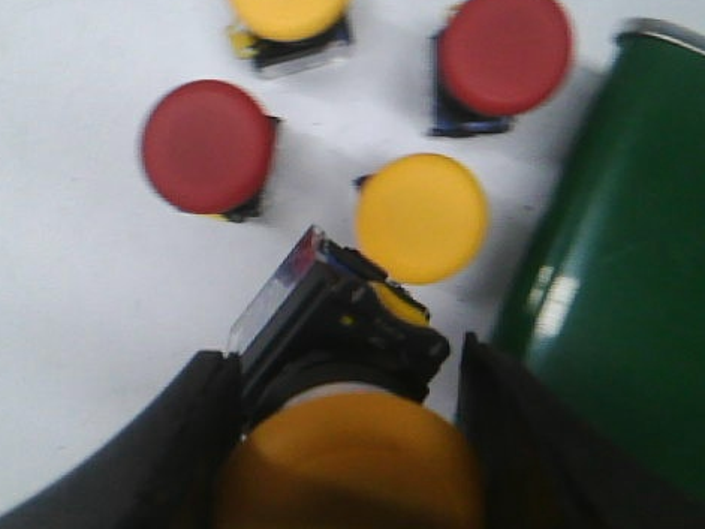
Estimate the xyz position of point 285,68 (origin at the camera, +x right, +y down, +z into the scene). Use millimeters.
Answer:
(-25, -72, 265)

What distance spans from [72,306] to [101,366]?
2.6 cm

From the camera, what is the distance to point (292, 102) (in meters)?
0.28

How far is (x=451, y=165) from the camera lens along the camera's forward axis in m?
0.21

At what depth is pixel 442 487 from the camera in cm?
10.3

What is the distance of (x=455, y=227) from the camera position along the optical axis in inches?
8.23

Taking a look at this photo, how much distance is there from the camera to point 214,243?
284 millimetres

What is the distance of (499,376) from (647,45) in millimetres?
144

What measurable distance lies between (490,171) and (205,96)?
12.3 centimetres

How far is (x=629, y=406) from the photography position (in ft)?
0.72

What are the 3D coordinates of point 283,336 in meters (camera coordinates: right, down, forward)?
(-0.012, 0.013, 0.129)

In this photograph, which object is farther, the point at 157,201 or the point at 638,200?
the point at 157,201

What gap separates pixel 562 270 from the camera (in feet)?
0.71

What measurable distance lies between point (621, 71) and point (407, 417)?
0.15 metres

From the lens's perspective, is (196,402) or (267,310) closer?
(196,402)

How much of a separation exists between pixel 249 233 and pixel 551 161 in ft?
0.40

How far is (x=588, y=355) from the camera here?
8.61 inches

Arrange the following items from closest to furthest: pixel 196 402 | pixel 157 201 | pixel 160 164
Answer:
pixel 196 402 < pixel 160 164 < pixel 157 201

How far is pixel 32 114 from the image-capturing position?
27.9 centimetres

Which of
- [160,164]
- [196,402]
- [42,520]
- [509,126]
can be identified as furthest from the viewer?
[509,126]

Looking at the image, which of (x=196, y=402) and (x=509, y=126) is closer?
(x=196, y=402)

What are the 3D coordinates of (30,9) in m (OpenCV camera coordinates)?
(-0.122, -0.097, 0.277)

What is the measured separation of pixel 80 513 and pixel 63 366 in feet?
0.76
